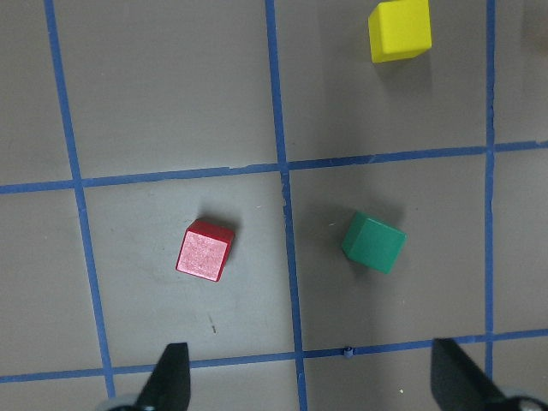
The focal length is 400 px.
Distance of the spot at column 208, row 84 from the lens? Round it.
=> 44 cm.
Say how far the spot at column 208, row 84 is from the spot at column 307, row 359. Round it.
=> 35 cm.
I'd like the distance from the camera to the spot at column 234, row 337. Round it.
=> 49 cm.
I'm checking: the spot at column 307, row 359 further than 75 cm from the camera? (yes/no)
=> No.
